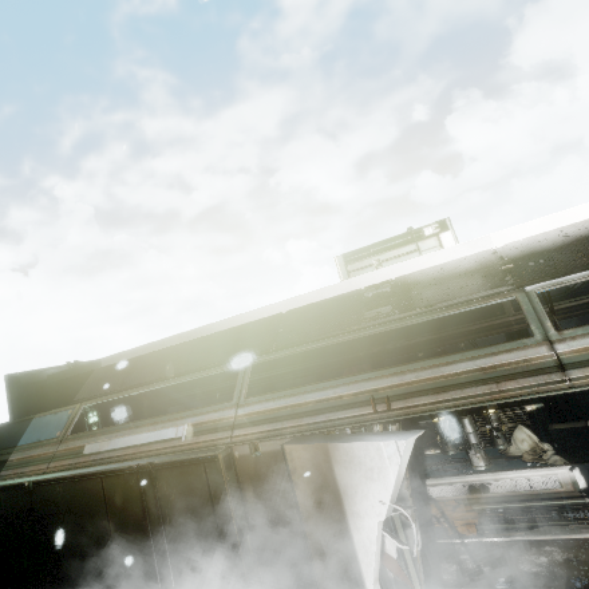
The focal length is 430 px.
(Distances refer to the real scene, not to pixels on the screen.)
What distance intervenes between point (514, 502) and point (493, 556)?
6.79 feet

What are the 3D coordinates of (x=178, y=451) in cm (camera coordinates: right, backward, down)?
(-154, -561, 205)

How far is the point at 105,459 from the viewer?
623 cm

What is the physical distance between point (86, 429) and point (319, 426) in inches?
337

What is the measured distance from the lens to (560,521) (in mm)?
8480

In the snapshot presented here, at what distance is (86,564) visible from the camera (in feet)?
19.5

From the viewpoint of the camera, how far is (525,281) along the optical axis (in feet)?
19.4

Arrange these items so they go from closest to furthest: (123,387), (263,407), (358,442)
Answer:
(358,442)
(263,407)
(123,387)

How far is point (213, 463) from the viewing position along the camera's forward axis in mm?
5159

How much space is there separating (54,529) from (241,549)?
125 inches

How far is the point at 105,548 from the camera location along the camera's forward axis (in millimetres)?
5799

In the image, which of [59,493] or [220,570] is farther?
[59,493]

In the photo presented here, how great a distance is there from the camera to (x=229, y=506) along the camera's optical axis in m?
5.07

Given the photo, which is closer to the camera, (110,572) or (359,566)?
(359,566)

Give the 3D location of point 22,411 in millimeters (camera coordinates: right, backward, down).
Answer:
(-6535, -9779, 2819)

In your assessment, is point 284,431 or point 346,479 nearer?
point 346,479

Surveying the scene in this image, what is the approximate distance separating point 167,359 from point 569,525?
25.1 ft

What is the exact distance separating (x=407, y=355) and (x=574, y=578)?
20.2 ft

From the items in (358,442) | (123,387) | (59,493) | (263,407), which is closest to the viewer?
(358,442)

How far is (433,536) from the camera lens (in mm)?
8805

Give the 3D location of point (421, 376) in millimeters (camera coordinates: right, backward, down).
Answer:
(1308, -4845, 867)

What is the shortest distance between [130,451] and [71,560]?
170cm

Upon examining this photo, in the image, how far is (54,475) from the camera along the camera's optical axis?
6.28 metres
